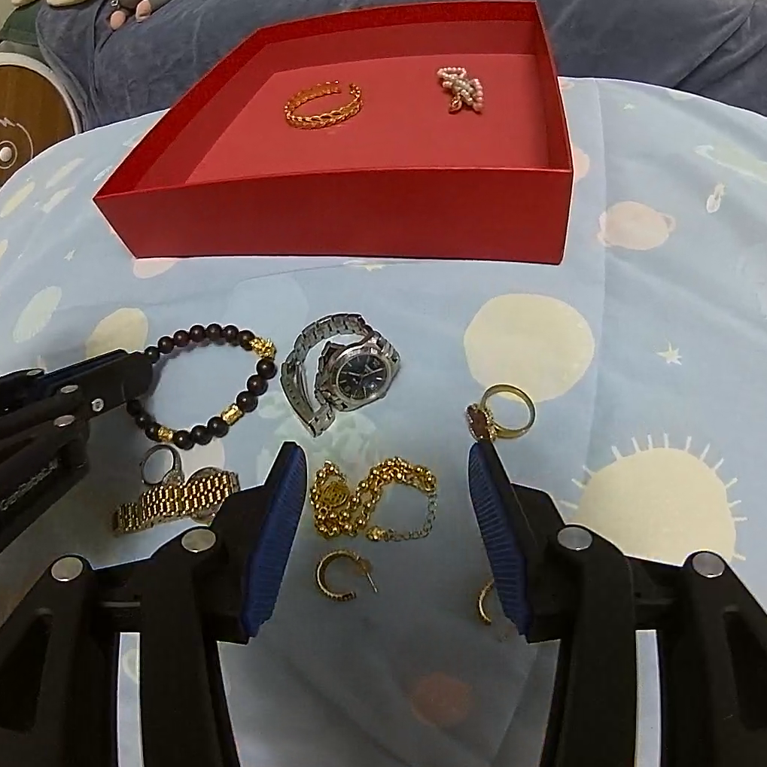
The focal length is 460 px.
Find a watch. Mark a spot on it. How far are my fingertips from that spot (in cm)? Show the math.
Where the fingertips would meet: pixel (389, 457), depth ≈ 12.9 cm
Watch: pixel (357, 372), depth ≈ 16.4 cm
Ahead = object depth - fingertip depth = 16.4 - 12.9 = 3.5 cm
Right of the fingertips ≈ -1.1 cm
Down from the fingertips ≈ -2.1 cm
Total distance = √(ahead² + right² + down²) = √(3.5² + (-1.1)² + (-2.1)²) = 4.2 cm
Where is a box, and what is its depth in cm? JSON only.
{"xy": [412, 179], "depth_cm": 16.8}
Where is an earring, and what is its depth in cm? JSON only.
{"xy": [361, 563], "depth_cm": 13.6}
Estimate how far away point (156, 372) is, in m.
0.20
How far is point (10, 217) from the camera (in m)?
0.36
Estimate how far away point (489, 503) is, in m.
0.10
